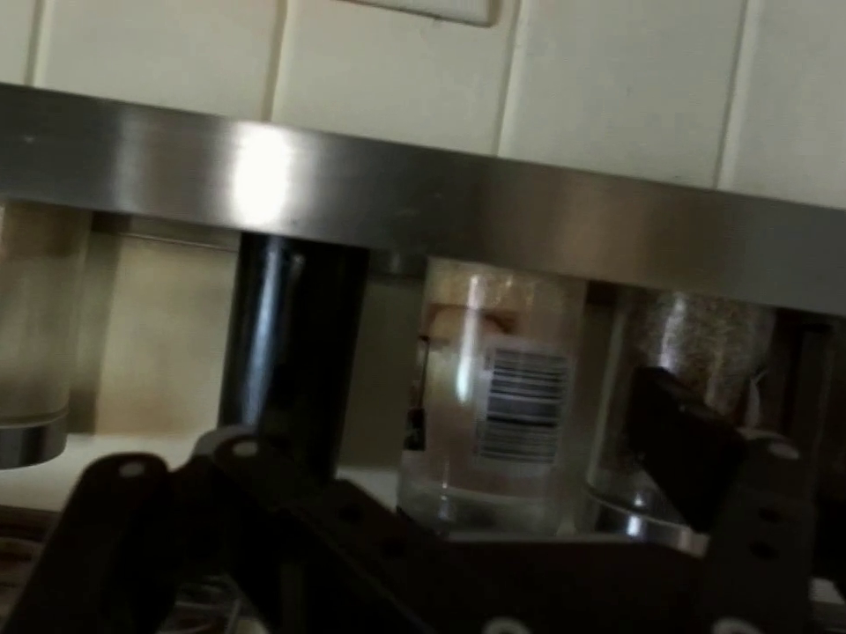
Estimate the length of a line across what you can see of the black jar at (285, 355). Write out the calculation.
Physical size ≈ 3.8 cm
Edges: (226, 348), (352, 365)
Size in the image = √((352 − 226)² + (365 − 348)²) = 127 px
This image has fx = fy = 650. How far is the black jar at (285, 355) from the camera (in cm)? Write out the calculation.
Depth = focal length × physical size ÷ size in the image = 650 × 3.8 ÷ 127 = 19.4 cm
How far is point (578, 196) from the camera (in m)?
0.15
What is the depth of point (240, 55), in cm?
23.1
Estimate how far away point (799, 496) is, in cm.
9.9
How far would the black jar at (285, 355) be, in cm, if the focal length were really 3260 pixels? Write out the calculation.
Depth = focal length × physical size ÷ size in the image = 3260 × 3.8 ÷ 127 = 97.5 cm
